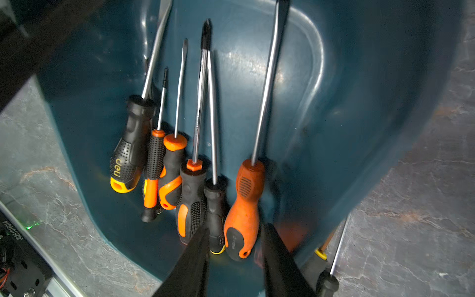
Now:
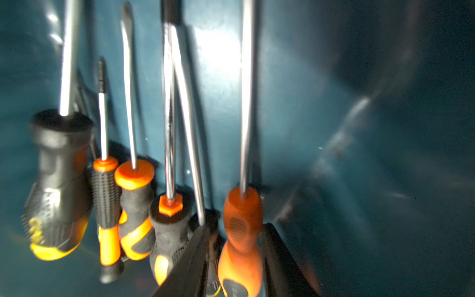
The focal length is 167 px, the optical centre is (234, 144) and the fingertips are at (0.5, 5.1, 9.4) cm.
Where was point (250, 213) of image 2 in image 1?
[256, 175]
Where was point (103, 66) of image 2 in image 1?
[167, 72]
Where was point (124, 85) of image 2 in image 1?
[178, 83]
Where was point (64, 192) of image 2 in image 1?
[135, 145]
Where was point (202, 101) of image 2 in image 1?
[221, 94]
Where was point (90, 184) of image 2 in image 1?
[147, 145]
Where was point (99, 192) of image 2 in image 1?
[152, 150]
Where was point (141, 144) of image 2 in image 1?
[180, 123]
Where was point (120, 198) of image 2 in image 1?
[163, 158]
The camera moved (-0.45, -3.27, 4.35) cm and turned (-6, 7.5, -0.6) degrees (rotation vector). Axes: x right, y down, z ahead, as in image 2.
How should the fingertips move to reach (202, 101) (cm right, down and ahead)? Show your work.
In image 1: (221, 94)
Lens distortion: small, but non-square pixels can throw off triangulation
Estimated depth: about 8.0 cm
Right of the camera = (x - centre x) * depth / focal length = (202 - 234) * 8.0 / 167 = -1.5 cm
Down from the camera = (y - centre y) * depth / focal length = (101 - 144) * 8.0 / 167 = -2.1 cm
Offset = (right, down, depth) - fingertips = (-1.5, -2.1, 8.0) - (0.5, 5.1, 9.4) = (-2.0, -7.2, -1.4) cm
If I closed now, would that point be between the fingertips? no
